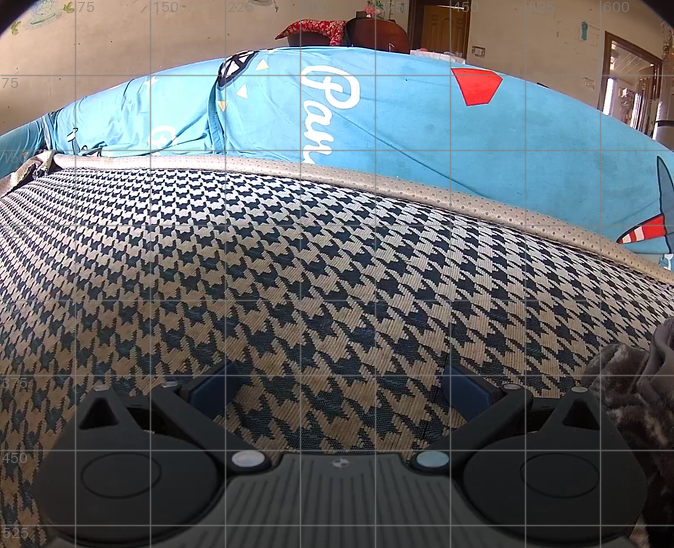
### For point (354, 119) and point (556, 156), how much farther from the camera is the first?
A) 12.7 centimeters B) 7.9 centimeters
B

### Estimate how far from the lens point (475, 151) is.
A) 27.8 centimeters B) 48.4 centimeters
A

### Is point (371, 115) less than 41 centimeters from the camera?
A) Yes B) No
A

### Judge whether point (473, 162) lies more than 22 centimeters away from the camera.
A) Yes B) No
A

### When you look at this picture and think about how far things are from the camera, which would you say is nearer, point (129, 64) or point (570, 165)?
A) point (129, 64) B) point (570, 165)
B

